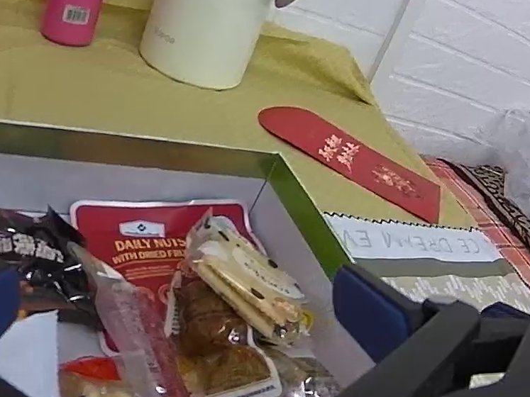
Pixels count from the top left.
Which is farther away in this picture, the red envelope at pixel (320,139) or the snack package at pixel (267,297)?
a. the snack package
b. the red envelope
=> b
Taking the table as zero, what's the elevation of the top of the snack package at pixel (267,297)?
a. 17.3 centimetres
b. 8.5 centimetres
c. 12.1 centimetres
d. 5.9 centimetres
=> d
